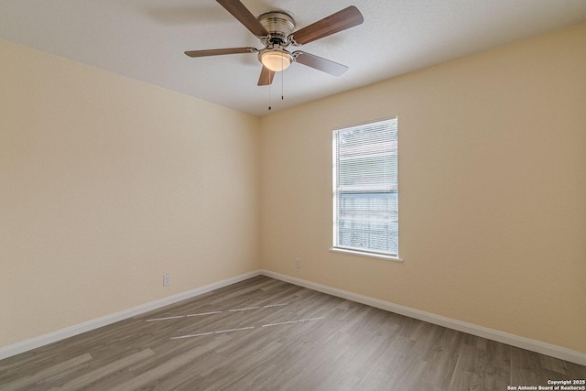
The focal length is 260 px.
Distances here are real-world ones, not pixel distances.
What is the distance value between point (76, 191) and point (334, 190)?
2892mm

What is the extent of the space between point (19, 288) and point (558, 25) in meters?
4.96

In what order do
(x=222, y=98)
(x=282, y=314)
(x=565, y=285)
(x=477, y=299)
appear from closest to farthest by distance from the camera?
(x=565, y=285), (x=477, y=299), (x=282, y=314), (x=222, y=98)

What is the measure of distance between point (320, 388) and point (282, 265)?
234cm

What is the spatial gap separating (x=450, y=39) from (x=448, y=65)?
1.45 ft

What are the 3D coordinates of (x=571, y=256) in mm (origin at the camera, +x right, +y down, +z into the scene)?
(2216, 488, 2047)

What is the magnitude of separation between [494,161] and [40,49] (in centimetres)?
423

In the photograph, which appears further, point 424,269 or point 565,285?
point 424,269

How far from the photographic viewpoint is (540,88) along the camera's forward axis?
2.17 metres

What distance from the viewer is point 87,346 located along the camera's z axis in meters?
2.31

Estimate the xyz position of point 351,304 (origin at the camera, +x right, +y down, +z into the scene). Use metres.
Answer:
(0.72, 1.34, 3.18)

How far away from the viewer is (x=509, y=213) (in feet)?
7.50

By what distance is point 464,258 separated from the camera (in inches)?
98.5

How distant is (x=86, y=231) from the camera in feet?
8.52

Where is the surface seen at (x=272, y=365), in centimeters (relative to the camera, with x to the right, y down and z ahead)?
(-16, 135, 204)

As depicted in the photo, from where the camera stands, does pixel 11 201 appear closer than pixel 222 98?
Yes

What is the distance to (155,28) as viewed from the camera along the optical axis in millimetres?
2043

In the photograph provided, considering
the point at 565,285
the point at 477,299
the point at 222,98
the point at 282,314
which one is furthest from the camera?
the point at 222,98

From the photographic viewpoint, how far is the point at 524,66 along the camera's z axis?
7.32ft

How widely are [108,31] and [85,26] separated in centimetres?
15

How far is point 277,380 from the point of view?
1.88 m

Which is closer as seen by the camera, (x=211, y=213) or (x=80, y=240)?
(x=80, y=240)

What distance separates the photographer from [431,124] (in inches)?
106
